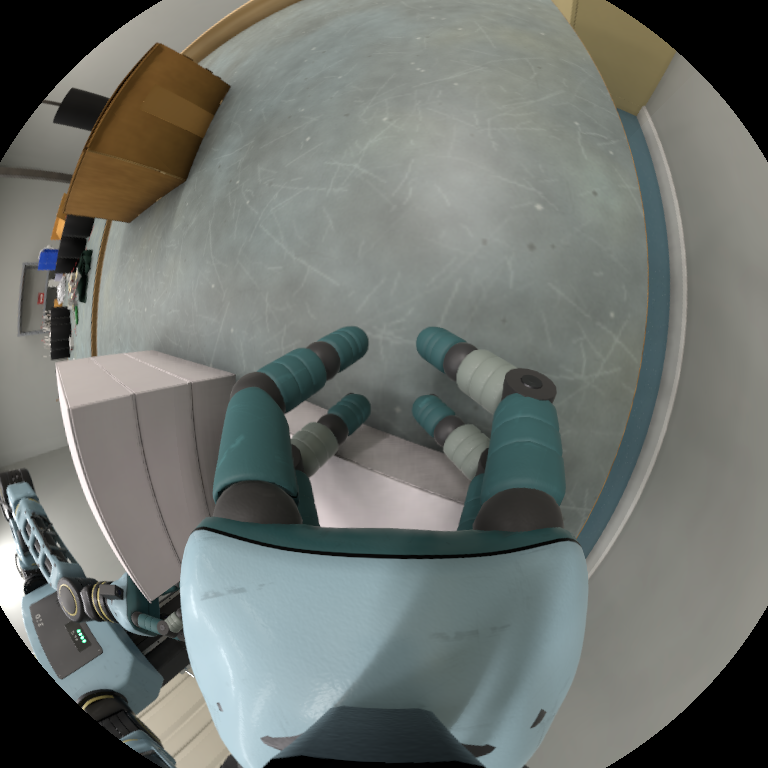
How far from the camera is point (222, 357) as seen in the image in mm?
214

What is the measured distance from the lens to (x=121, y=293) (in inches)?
12.12

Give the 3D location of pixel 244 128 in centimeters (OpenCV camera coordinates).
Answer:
(-16.0, -29.3, 17.4)

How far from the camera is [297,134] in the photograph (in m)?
0.158

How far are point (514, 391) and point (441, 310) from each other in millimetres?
91

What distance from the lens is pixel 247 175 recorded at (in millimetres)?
180

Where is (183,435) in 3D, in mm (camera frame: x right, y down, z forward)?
(-154, 40, 163)

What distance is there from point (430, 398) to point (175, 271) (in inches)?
12.65

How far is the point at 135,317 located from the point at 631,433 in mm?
1423

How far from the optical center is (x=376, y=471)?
125 millimetres

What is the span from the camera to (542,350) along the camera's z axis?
0.134 metres

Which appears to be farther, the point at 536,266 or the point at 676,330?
the point at 676,330

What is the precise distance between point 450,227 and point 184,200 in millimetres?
337

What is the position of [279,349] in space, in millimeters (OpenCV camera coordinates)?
(-79, -26, 190)

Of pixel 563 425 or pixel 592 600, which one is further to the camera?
pixel 592 600

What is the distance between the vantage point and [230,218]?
192mm

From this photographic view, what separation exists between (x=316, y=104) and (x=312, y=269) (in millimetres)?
185

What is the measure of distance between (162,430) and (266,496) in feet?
0.558

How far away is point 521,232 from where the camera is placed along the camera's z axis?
0.412 feet

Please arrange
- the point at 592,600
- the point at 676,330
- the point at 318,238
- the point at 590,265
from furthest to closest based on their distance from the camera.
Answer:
the point at 592,600 → the point at 676,330 → the point at 318,238 → the point at 590,265

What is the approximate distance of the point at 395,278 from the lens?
0.507 ft

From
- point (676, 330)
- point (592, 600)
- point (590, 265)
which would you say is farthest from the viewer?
point (592, 600)

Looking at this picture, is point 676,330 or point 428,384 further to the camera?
point 676,330
